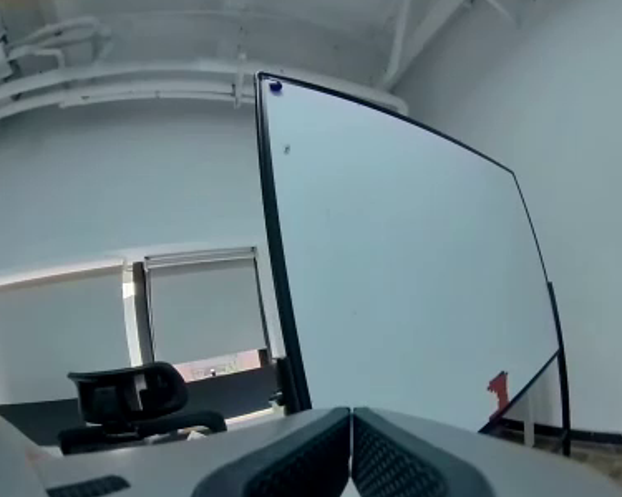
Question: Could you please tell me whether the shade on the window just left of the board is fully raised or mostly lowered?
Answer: Mostly lowered

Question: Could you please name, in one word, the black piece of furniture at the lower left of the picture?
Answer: Chair

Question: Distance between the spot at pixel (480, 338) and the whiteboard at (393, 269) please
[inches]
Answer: Approx. 13.0 in.

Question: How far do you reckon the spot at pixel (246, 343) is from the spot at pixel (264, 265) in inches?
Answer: Approx. 20.3 in.

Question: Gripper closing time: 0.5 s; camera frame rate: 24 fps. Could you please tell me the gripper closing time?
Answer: The gripper closing time is 0.5 s.

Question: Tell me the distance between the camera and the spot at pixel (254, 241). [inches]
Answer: Approx. 65.1 in.

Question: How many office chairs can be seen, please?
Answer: One chair

